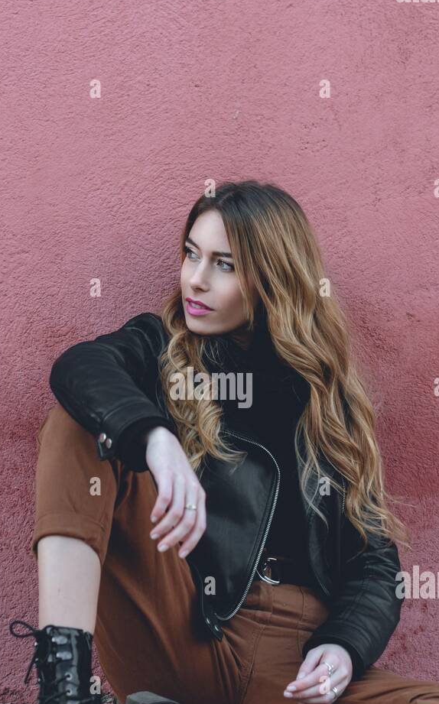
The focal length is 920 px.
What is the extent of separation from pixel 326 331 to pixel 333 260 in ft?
1.08

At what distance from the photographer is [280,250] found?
2.23m

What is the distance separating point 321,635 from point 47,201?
1.37 m

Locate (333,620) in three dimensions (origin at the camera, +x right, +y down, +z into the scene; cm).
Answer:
(25, 60, 202)

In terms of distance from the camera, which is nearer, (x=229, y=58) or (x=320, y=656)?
(x=320, y=656)

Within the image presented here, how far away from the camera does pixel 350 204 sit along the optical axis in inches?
103

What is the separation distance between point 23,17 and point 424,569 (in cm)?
187

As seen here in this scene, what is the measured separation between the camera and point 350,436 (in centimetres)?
227

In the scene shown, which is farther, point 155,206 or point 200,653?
point 155,206

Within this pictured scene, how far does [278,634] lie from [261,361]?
0.66 meters

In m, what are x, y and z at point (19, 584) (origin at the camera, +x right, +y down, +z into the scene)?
(-0.54, 0.62, 2.42)

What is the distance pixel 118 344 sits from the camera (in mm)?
2103

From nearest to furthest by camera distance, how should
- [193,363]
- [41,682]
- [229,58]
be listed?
[41,682], [193,363], [229,58]

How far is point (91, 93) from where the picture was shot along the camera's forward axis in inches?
102

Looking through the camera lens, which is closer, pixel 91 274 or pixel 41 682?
pixel 41 682

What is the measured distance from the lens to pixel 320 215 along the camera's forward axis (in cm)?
259

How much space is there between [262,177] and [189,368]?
0.69 m

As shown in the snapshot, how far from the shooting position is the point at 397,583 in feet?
7.10

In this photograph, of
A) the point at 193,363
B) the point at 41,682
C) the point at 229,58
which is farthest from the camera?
the point at 229,58

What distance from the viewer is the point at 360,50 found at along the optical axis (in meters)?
2.64

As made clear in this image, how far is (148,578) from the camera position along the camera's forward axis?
1.93 metres

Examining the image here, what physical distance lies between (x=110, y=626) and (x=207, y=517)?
324mm

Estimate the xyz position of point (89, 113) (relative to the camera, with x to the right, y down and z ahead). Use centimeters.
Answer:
(-36, -65, 258)
